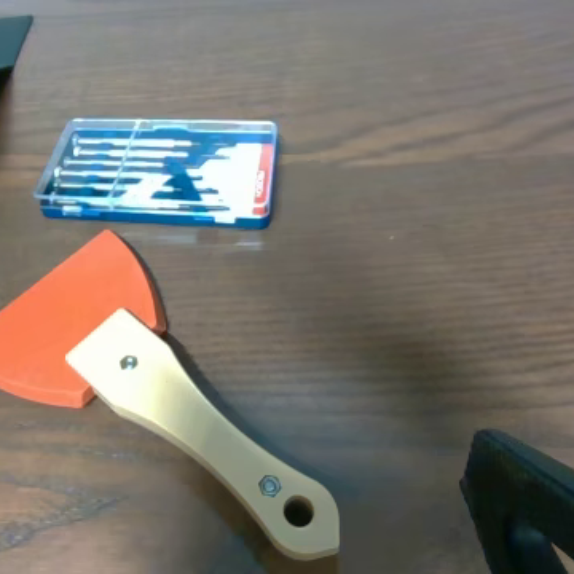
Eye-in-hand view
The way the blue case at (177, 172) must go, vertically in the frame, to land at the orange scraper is down.
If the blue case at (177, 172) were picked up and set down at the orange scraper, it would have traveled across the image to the left.
